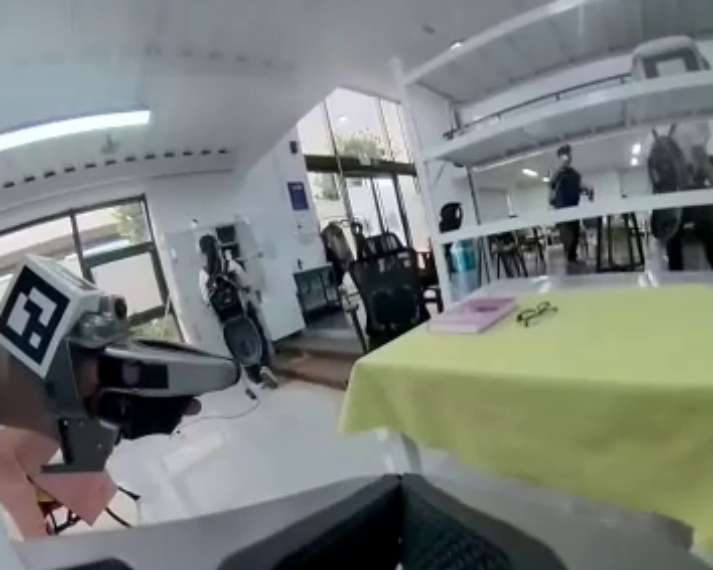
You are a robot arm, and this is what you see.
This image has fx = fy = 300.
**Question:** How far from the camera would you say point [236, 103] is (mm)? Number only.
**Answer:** 2932

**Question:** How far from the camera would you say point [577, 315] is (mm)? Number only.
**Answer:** 603

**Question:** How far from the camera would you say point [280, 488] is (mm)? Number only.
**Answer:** 1399

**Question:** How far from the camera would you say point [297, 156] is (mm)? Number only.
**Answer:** 4781

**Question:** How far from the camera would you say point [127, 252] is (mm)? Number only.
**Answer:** 3442

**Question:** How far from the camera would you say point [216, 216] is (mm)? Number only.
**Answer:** 3952

